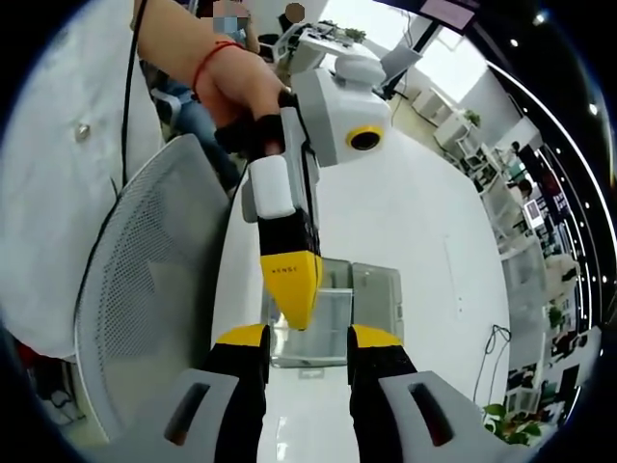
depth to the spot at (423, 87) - 326.1 centimetres
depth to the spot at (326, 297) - 32.1 centimetres
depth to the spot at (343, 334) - 29.5 centimetres
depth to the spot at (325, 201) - 40.6 centimetres
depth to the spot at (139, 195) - 15.6 centimetres
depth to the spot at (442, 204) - 59.9 centimetres
